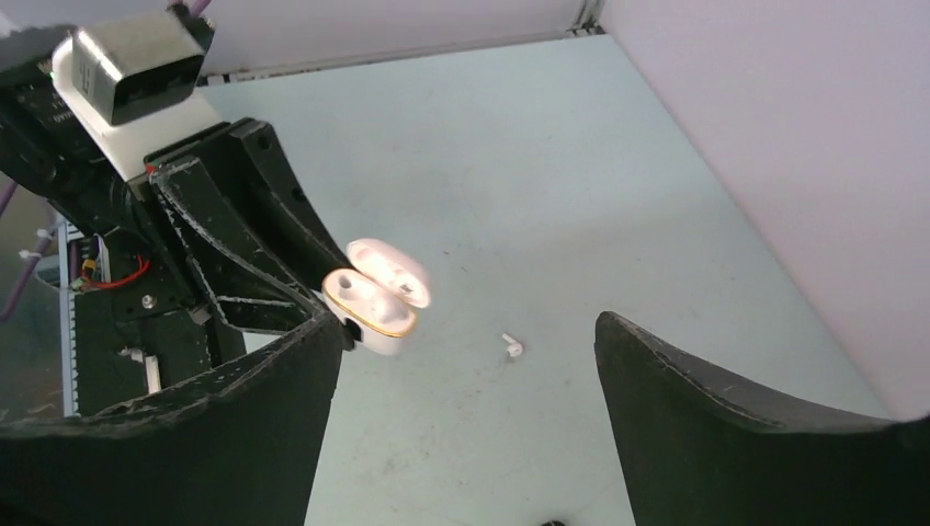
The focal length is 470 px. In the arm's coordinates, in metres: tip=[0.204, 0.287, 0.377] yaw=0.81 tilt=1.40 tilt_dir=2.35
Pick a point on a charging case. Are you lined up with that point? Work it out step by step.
Charging case: at (376, 290)
Spot straight below the gripper: (408, 461)
Gap right in the picture ≈ -0.033 m
Gap up in the picture ≈ 0.047 m
Picture right, in the arm's axes = (cos(yaw), sin(yaw)) = (cos(0.81), sin(0.81)) = (0.689, 0.724)
Picture up, in the arm's axes = (-sin(yaw), cos(yaw)) = (-0.724, 0.689)
Move = gap right × picture right + gap up × picture up = -0.033 × (0.689, 0.724) + 0.047 × (-0.724, 0.689) = (-0.057, 0.008) m
Goal = tip + move = (0.204, 0.287) + (-0.057, 0.008) = (0.147, 0.295) m
Length of the move = √((-0.057)² + 0.008²) = 0.058 m
Lined up (within 0.02 m)? 0.058 ≥ 0.02, so no
